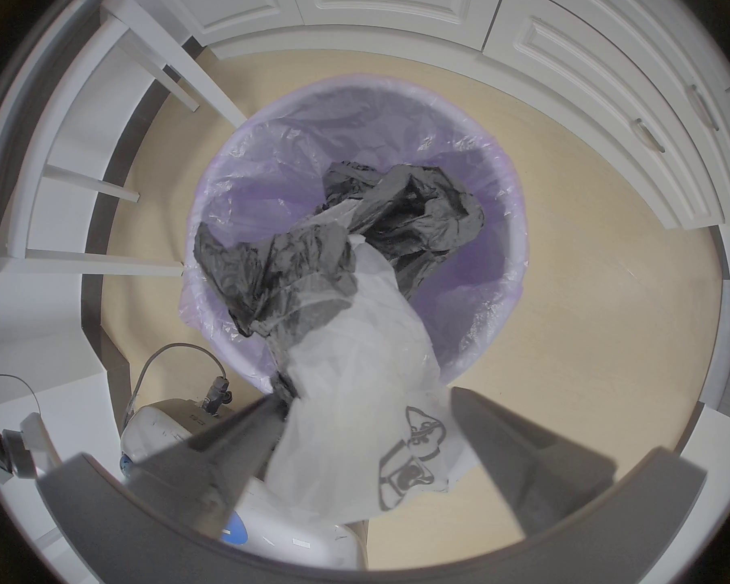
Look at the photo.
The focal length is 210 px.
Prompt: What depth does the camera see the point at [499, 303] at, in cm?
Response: I'd estimate 10.9 centimeters.

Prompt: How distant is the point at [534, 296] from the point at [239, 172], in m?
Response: 0.467 meters

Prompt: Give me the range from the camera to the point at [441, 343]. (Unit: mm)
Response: The depth is 131 millimeters.

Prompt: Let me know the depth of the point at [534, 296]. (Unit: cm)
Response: The point at [534, 296] sits about 32.5 centimeters away.

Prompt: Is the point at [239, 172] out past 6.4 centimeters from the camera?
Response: Yes.

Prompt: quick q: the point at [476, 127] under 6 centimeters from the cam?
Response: No.

